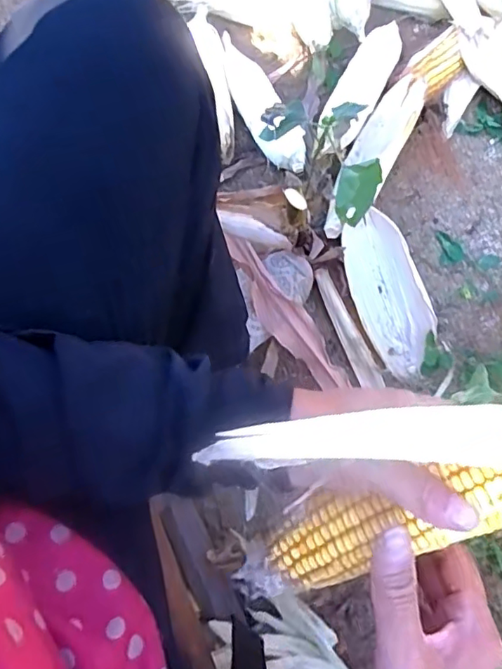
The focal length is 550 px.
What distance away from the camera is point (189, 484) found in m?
0.34

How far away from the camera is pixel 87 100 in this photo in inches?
12.73

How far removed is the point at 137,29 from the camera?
0.31m

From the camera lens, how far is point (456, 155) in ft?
2.22

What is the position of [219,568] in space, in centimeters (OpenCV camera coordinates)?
(-2.7, 21.8, 61.0)

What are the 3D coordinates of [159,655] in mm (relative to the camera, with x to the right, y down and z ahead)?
(-44, 153, 323)

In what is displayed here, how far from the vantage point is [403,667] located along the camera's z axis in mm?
278

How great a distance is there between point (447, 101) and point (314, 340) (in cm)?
36.9

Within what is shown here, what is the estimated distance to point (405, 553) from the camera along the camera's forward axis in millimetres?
289

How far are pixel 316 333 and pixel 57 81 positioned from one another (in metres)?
0.37

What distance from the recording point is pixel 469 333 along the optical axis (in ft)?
2.12

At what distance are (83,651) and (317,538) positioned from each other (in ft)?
0.41

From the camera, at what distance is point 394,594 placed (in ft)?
0.95

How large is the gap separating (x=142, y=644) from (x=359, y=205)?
1.188 feet

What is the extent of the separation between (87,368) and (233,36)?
585mm

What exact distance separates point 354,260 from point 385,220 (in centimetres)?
6.4

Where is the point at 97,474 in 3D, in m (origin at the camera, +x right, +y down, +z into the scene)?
(-0.078, 0.066, 0.315)

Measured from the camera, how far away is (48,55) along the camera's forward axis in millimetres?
302
